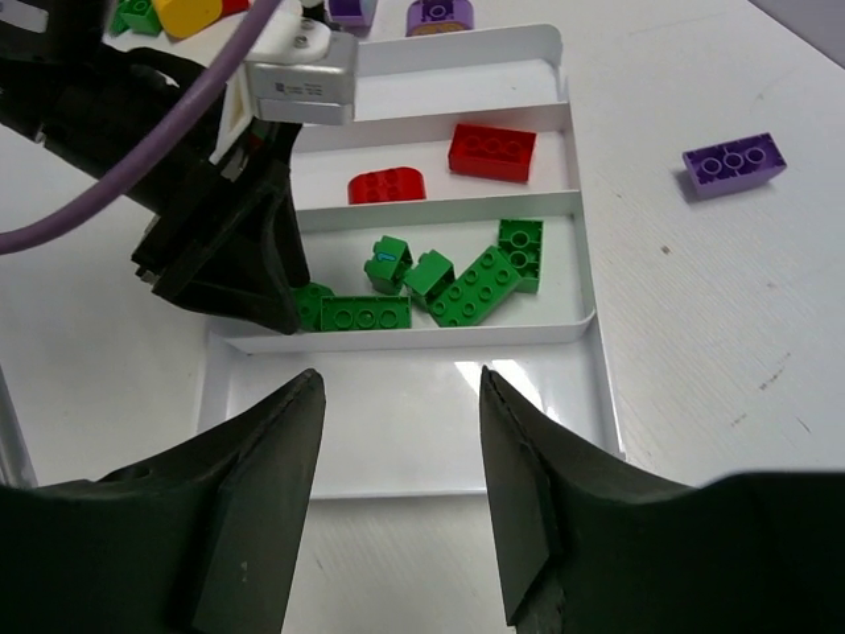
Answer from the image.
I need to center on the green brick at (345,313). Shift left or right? Left, no doubt.
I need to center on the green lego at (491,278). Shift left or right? Right, no doubt.
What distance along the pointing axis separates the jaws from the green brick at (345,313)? Approx. 16 cm.
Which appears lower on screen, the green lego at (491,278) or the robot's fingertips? The robot's fingertips are lower in the image.
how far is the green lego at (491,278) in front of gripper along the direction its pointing 17 cm in the pointing direction.
